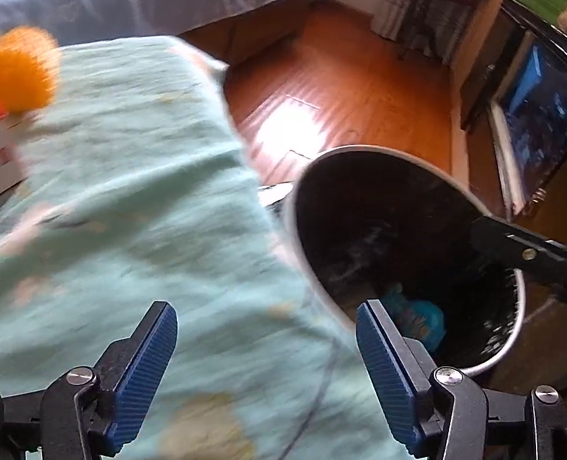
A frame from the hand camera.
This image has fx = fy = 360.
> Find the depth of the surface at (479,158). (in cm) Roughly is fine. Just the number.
89
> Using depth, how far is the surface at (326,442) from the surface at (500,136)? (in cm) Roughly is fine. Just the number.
95
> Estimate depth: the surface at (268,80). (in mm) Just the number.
1262
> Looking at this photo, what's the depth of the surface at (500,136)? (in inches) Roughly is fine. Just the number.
32
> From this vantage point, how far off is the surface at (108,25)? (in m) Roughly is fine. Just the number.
0.51
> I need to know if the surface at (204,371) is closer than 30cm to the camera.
Yes
